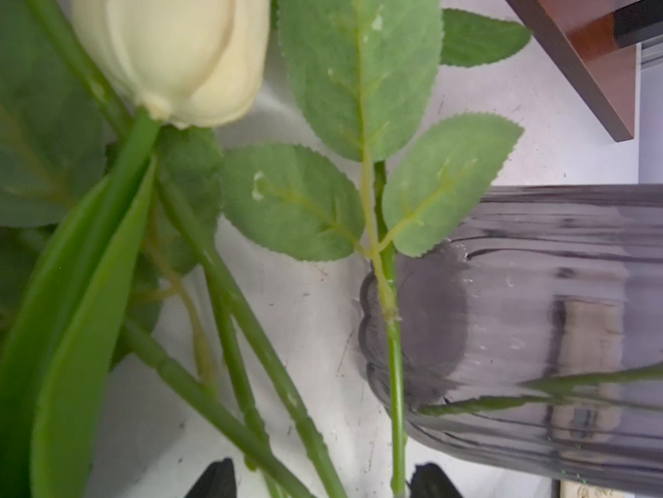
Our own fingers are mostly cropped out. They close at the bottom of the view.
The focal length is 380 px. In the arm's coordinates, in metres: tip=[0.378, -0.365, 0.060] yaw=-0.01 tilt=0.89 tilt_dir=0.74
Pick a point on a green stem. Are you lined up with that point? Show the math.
Green stem: pixel (226, 331)
Where the gripper would land if lowered vertically: (274, 456)
Error right in the picture ≈ -0.012 m
Error up in the picture ≈ 0.035 m
Picture right, in the arm's axes = (cos(yaw), sin(yaw)) = (cos(-0.01), sin(-0.01)) = (1.000, -0.010)
Picture up, in the arm's axes = (-sin(yaw), cos(yaw)) = (0.010, 1.000)
Move = error right × picture right + error up × picture up = -0.012 × (1.000, -0.010) + 0.035 × (0.010, 1.000) = (-0.012, 0.035) m
New position = tip + move = (0.378, -0.365) + (-0.012, 0.035) = (0.366, -0.330) m
Distance to move = √((-0.012)² + 0.035²) = 0.037 m
Lined up (within 0.02 m)? 0.037 ≥ 0.02, so no
